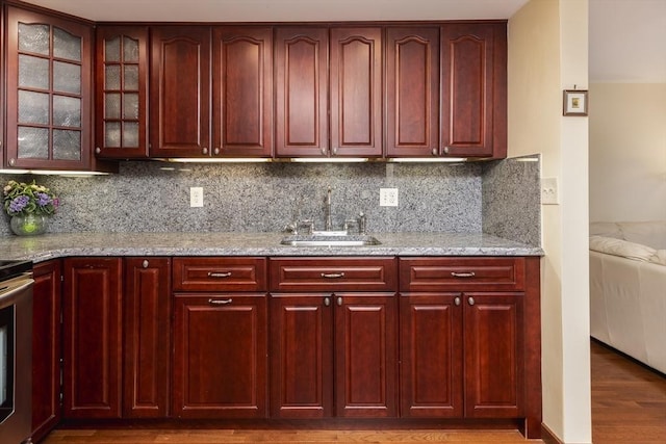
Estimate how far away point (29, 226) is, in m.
2.547
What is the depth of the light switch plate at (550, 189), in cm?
201.0
